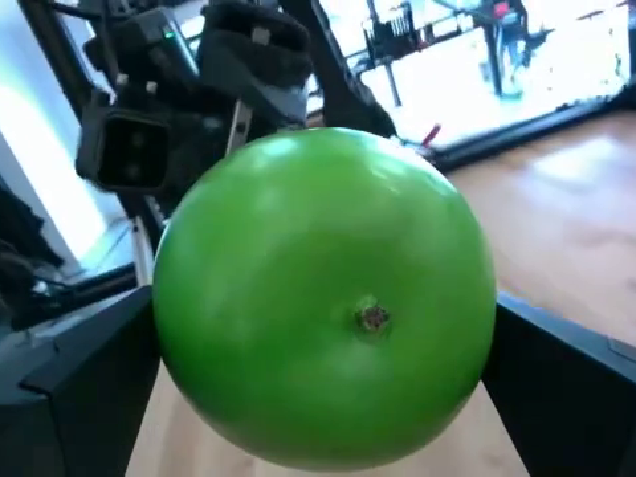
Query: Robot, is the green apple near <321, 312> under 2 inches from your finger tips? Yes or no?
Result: yes
